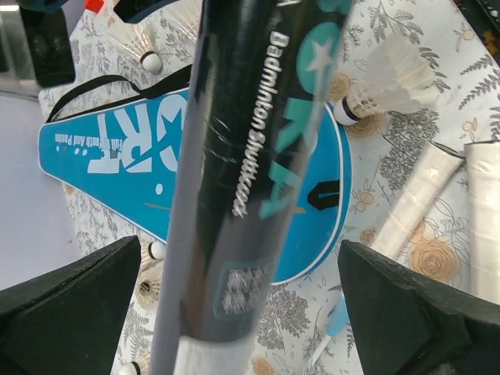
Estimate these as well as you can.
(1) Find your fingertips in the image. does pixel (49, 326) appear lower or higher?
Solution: Pixel (49, 326) is lower in the image.
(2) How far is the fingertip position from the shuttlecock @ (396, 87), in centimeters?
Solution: Distance is 21.5 cm.
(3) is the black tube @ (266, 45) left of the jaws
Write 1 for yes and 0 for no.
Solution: 0
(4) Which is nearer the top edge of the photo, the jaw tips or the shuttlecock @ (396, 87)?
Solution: The shuttlecock @ (396, 87) is nearer the top of the photo than the jaw tips.
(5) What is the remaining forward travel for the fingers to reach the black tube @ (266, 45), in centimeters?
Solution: Approx. 6.2 cm.
